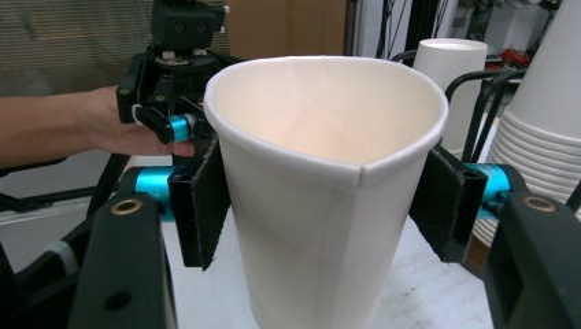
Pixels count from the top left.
**Question:** How far away does the cup at 328,170 sit from the point where this was shot? Reply in plain English.
**Answer:** Maybe 2.1in.

**Question:** Compare the surface at 307,299 with the surface at 185,161: which one is closer to the camera? Reply in plain English.
**Answer:** The surface at 307,299 is in front.

**Question:** Which has the larger distance to the camera, the surface at 218,59 or the surface at 358,228? Reply in plain English.
**Answer:** I'd go with the surface at 218,59.

**Question:** How far apart are the cup at 328,170 and the surface at 504,265 in real space, point to point? Reply in plain English.
**Answer:** Straight line: 2.0in.

**Question:** How far back from the lens is the surface at 504,265? Reply in plain English.
**Answer:** 2.7in from the camera.

**Question:** From where this photo was taken, how far away is the surface at 336,21? Reply in plain English.
**Answer:** Approximately 73.5in.

